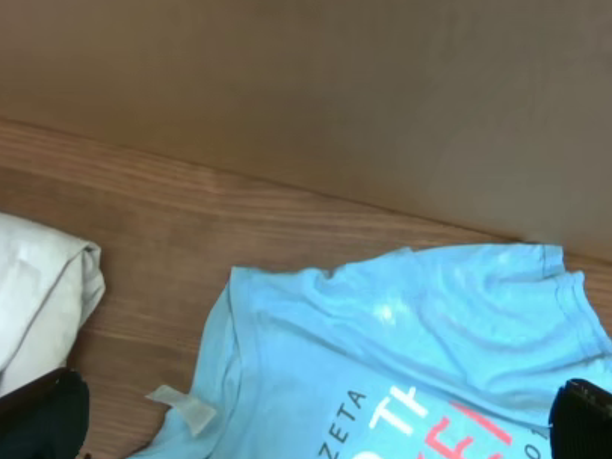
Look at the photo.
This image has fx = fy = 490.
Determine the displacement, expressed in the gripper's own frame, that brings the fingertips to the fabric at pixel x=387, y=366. right by 2.1 inches, then down by 8.4 inches, then forward by 9.6 inches
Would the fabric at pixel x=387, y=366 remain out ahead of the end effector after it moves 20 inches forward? nope
